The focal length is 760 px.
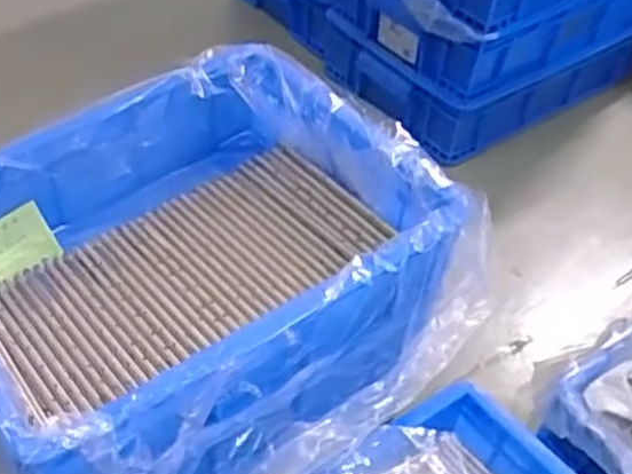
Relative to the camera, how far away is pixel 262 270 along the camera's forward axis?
0.69 meters

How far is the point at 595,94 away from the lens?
1324 mm

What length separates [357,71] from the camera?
1.22 meters

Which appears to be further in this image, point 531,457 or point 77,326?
point 531,457

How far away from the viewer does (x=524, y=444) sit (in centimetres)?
75.4

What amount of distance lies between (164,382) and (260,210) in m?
0.27

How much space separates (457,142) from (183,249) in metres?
0.58

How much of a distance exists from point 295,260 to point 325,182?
92 millimetres

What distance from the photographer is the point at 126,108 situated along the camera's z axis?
707 millimetres

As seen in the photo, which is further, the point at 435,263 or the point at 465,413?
the point at 465,413

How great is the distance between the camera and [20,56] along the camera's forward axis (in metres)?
1.31

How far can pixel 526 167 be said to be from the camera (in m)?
1.17

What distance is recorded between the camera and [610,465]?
28.44 inches

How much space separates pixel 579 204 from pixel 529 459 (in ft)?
1.62

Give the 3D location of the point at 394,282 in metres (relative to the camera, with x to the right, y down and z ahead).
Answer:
(0.057, 0.036, 0.608)

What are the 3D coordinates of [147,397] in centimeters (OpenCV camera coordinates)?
(-11.3, 10.7, 48.9)

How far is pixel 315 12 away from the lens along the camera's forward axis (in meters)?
1.26

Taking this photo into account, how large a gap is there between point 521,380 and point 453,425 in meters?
0.17

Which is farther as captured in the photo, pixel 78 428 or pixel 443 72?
pixel 443 72

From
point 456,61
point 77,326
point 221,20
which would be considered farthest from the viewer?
point 221,20

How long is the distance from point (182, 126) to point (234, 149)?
0.259 ft

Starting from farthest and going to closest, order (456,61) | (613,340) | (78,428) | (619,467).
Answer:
(456,61) > (613,340) > (619,467) > (78,428)

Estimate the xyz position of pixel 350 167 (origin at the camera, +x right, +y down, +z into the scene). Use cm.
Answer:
(2.8, -6.2, 72.3)
